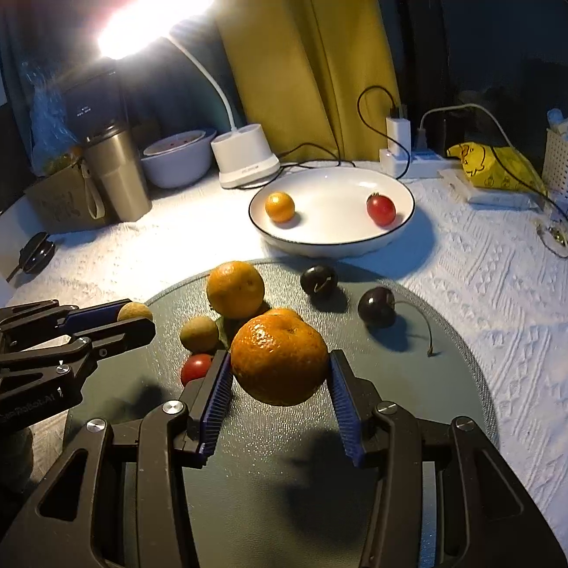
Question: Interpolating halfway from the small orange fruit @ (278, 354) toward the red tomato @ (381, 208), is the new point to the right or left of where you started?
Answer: right

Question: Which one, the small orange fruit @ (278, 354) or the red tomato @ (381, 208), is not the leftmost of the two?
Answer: the red tomato

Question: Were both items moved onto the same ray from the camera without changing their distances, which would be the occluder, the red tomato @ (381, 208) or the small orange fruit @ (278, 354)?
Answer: the small orange fruit

